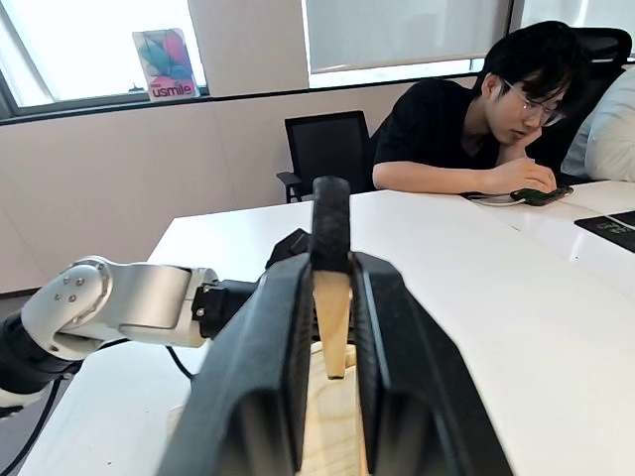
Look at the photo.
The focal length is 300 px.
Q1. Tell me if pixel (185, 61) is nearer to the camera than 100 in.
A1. yes

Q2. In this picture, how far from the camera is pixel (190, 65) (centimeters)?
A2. The depth of pixel (190, 65) is 139.5 cm.

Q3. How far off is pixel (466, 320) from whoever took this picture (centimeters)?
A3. From the viewpoint of this photo, pixel (466, 320) is 37.9 cm away.

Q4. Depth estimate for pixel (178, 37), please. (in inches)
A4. The distance between the lens and pixel (178, 37) is 52.7 in.

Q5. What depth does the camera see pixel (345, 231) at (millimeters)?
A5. Looking through the camera, pixel (345, 231) is about 98 mm away.

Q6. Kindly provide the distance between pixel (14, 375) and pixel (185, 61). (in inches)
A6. The distance separating pixel (14, 375) and pixel (185, 61) is roughly 61.4 in.

